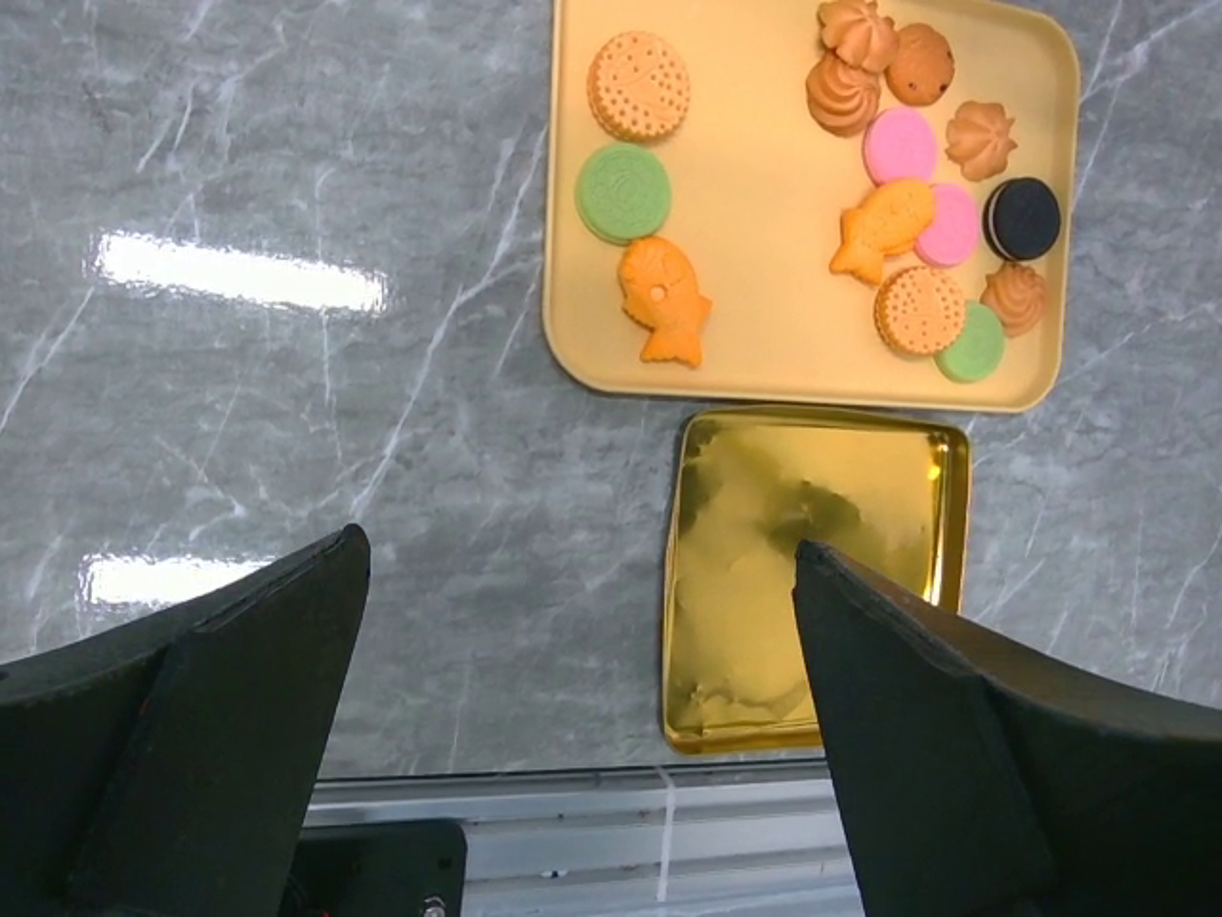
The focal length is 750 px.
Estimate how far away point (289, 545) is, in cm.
31.9
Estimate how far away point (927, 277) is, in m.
0.394
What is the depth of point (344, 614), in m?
0.137
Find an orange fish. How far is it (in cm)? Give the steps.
Location: (663, 300)
Endpoints: (644, 239), (687, 364)
Size in pixels = √((687 − 644)² + (364 − 239)²) = 132 px
True size ≈ 6.1 cm
Depth = focal length × true size ÷ size in pixels = 750 × 6.1 ÷ 132 = 34.7 cm
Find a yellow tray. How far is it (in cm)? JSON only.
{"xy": [766, 182], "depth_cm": 37.4}
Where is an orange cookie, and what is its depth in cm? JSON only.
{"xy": [638, 86], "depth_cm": 33.9}
